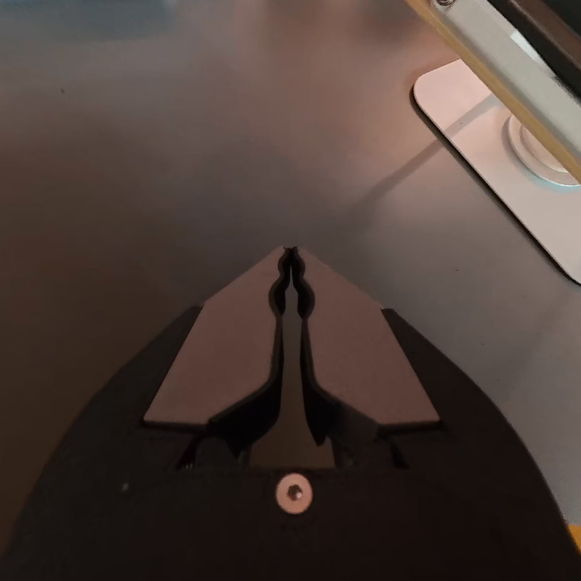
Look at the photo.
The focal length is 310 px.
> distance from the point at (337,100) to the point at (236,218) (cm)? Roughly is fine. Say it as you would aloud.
fourteen centimetres
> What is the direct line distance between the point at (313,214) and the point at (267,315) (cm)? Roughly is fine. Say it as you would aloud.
thirteen centimetres
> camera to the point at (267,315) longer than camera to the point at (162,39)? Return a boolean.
false
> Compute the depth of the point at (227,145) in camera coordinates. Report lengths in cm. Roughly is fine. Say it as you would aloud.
twenty-one centimetres
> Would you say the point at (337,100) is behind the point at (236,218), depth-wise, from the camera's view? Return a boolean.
true
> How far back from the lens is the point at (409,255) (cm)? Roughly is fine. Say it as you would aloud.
twenty-one centimetres
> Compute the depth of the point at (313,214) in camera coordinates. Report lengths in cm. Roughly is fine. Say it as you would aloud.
twenty-one centimetres
